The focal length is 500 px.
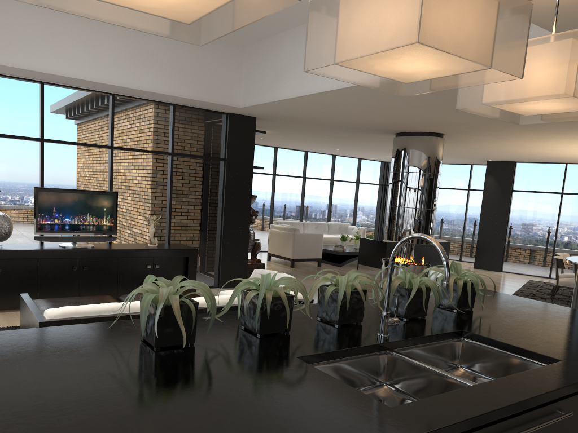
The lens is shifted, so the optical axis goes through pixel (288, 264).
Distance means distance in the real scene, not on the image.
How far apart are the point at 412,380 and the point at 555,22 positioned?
174cm

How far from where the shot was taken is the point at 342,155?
13982 mm

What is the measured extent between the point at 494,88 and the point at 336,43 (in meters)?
0.90

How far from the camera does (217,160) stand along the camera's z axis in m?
7.69

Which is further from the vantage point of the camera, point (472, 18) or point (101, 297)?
point (101, 297)

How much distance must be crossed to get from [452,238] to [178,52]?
1018cm

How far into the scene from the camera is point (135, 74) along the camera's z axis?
6.19 meters

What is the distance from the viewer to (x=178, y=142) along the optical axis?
24.0 feet

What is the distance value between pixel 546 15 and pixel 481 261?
34.2ft

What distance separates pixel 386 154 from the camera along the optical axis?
499 inches

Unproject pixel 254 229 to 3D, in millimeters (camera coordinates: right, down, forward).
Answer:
(-900, -909, 12921)

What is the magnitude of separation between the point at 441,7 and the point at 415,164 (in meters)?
7.10

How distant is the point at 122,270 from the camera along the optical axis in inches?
253

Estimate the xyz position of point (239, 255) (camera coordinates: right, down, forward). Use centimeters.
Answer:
(-81, -15, 808)

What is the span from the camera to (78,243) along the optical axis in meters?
6.39

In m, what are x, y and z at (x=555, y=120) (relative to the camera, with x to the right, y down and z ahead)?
(1.34, -0.72, 2.51)

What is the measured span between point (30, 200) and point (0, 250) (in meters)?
1.03

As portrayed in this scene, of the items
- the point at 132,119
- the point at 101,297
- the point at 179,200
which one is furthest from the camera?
the point at 179,200

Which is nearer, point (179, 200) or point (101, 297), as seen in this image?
point (101, 297)

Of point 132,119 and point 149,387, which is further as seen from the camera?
point 132,119

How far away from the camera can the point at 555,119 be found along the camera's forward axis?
2513 millimetres

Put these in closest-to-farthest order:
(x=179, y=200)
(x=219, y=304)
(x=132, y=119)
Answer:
(x=219, y=304) → (x=132, y=119) → (x=179, y=200)

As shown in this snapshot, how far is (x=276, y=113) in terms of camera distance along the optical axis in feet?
24.1
